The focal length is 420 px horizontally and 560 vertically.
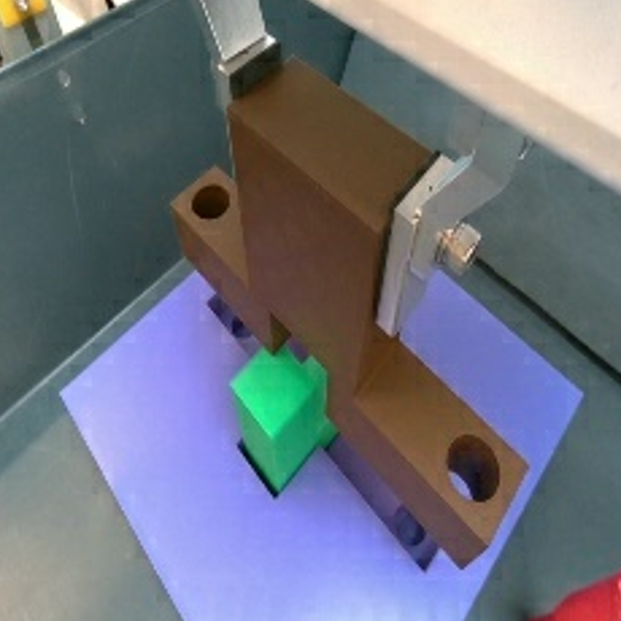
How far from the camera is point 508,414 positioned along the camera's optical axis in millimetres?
251

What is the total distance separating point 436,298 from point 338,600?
15.9 centimetres

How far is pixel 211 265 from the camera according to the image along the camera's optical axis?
0.678 feet

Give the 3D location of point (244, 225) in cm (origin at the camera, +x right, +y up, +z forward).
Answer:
(-2.5, 2.4, 15.8)

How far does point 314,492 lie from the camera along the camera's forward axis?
0.753 ft

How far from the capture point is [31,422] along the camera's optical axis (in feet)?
0.984

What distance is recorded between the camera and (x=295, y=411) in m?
0.194

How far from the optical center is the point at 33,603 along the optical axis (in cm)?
24.7

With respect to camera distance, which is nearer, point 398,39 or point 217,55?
point 398,39

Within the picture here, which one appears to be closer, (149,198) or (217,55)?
(217,55)

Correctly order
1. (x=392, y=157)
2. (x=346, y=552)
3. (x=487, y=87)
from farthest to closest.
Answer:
(x=346, y=552) → (x=392, y=157) → (x=487, y=87)

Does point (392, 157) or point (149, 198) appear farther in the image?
point (149, 198)

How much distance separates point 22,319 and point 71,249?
50 millimetres

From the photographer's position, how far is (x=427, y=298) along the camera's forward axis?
29.0 cm

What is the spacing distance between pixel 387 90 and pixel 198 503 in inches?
12.82

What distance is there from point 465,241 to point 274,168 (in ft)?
0.187

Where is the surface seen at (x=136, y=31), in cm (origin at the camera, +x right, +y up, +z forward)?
(-12.1, 14.6, 29.0)

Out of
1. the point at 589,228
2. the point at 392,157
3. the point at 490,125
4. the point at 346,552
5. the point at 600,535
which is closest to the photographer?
the point at 490,125

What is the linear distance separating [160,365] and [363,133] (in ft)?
0.618

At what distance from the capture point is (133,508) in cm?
22.3

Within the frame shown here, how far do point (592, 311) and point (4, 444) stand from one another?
17.48 inches

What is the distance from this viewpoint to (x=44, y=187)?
10.93 inches

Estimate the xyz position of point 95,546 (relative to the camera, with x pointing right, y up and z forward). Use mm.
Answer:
(-138, -114, 263)
